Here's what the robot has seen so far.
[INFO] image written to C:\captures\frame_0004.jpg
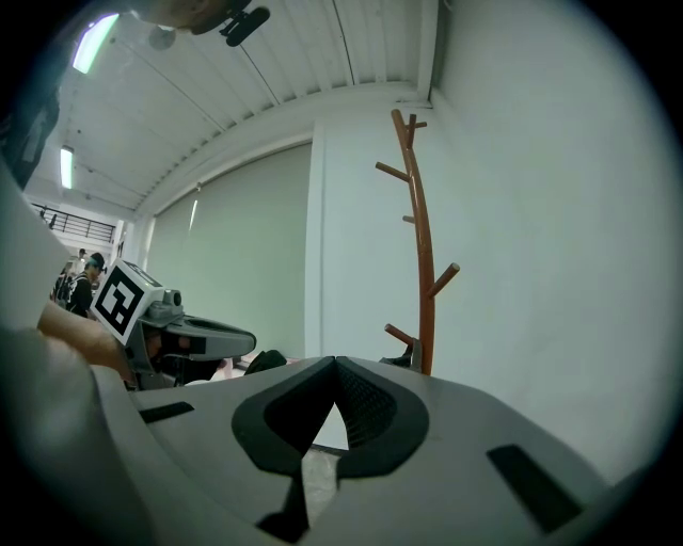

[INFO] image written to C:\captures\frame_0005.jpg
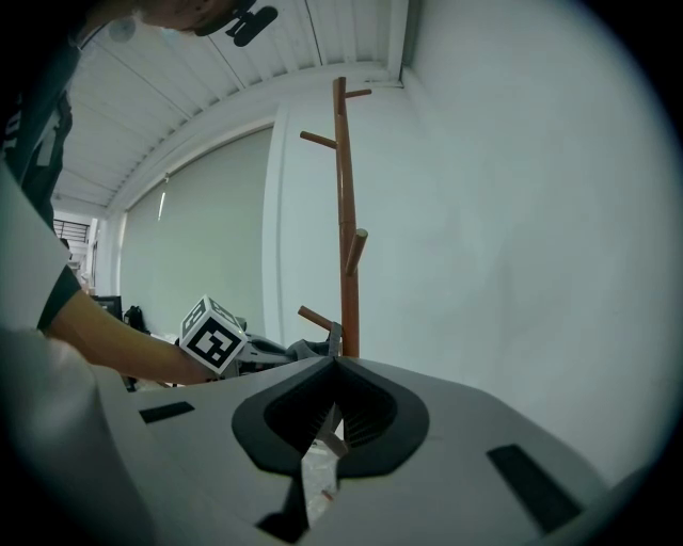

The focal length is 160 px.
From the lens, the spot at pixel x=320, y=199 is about 723 mm away.
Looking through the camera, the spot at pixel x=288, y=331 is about 786 mm away.
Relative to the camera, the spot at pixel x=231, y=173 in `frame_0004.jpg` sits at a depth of 1143 mm.
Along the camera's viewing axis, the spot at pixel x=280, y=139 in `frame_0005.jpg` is 738 mm out.
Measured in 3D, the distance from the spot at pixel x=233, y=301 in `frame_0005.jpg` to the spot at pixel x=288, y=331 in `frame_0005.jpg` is 435 mm.
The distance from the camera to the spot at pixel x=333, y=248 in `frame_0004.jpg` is 815 mm.
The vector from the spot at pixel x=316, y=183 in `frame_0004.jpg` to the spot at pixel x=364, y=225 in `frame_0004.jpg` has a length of 386 mm.
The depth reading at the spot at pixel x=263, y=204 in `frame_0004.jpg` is 1019 mm.
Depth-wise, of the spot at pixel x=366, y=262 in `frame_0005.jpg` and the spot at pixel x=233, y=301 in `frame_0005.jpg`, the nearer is the spot at pixel x=366, y=262 in `frame_0005.jpg`.
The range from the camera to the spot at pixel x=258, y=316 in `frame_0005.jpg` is 881 mm.
